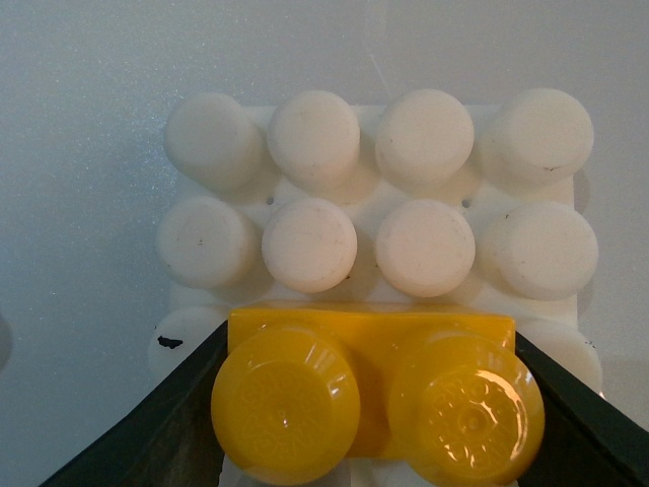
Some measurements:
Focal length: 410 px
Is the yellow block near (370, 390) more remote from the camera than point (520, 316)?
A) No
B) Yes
A)
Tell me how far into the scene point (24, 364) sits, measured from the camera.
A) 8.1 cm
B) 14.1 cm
B)
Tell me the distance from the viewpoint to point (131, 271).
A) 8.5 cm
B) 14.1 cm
B)
